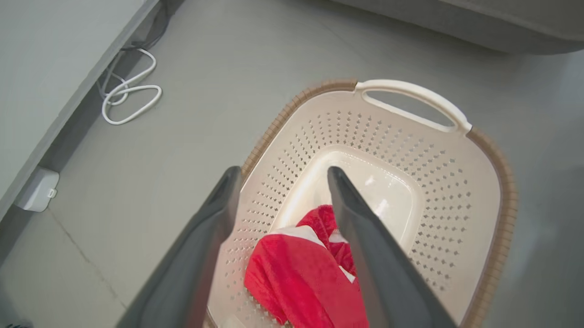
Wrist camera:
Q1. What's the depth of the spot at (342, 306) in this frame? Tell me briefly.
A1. 9 inches or so.

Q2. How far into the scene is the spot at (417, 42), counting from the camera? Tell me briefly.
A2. Roughly 17 inches from the viewpoint.

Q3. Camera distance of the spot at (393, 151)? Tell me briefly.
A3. I'd estimate 12 inches.

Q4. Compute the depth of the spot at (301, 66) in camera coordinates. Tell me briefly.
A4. Roughly 18 inches.

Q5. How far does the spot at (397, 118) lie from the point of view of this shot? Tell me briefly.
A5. Maybe 10 inches.

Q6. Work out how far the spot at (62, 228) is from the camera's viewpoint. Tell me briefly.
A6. It's 18 inches away.

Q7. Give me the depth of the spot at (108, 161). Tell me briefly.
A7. 19 inches.

